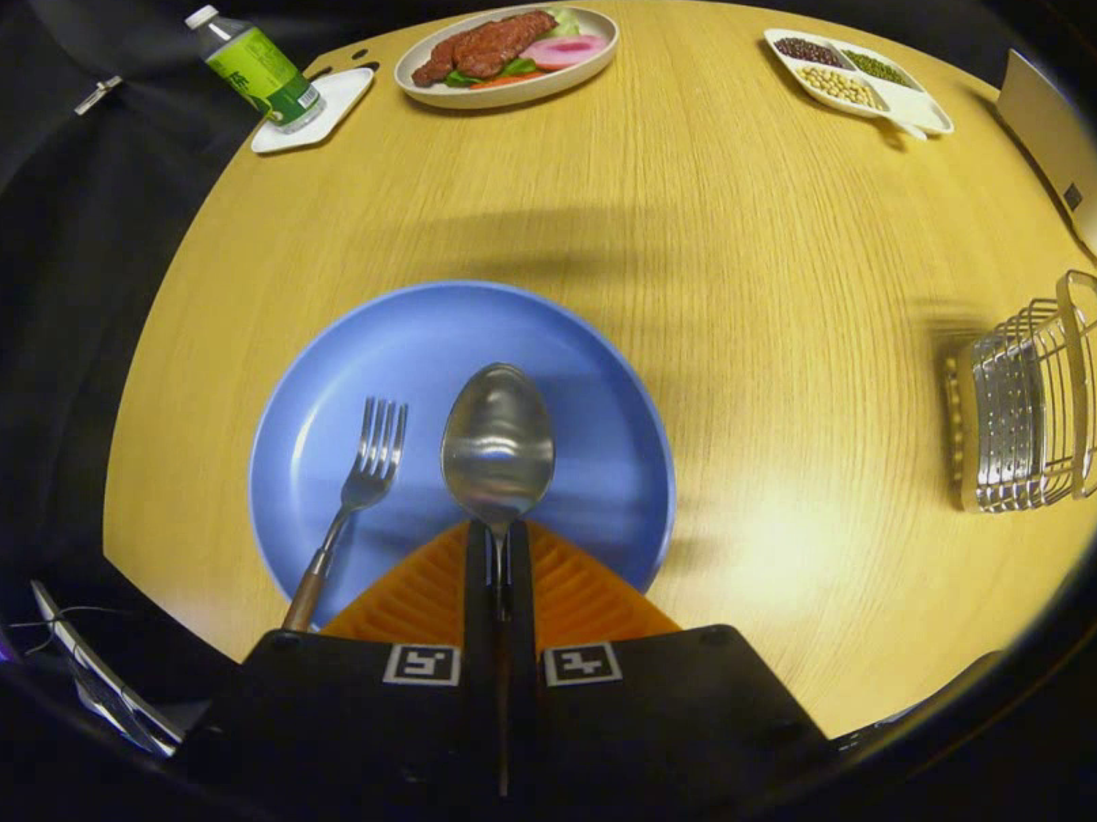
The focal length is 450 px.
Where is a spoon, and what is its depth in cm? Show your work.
Pixel: (507, 476)
Opposite edges: (443, 473), (538, 502)
Apparent size = sqrt((538 - 443)^2 + (502 - 473)^2) = 99 px
Physical size: about 3.6 cm
Depth = focal length * physical size / apparent size = 450 * 3.6 / 99 = 16.4 cm
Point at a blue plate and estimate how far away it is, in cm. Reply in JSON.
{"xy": [416, 340], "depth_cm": 23.1}
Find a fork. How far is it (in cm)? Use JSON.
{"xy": [386, 415], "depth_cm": 22.3}
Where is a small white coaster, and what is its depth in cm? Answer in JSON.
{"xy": [344, 84], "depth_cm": 39.1}
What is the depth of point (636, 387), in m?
0.169
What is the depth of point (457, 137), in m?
0.299
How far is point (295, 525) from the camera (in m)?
0.209
